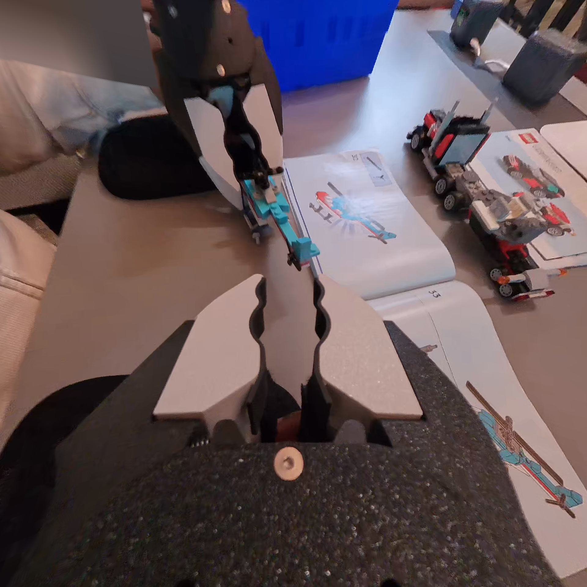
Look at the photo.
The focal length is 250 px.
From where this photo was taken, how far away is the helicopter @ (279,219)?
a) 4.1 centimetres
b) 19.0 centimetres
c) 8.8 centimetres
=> b
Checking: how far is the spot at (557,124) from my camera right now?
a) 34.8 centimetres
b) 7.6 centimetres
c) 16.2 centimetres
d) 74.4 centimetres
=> a
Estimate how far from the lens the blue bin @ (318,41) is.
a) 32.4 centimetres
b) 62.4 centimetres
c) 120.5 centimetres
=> a
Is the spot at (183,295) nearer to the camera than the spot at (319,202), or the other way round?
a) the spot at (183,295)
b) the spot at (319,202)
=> a
